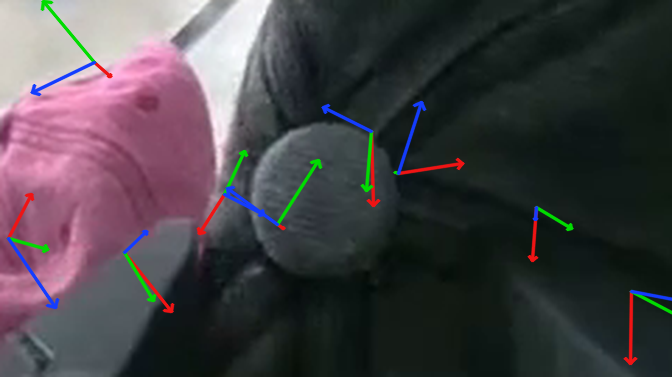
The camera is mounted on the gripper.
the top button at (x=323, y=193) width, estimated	1.6 cm
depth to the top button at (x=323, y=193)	9.8 cm
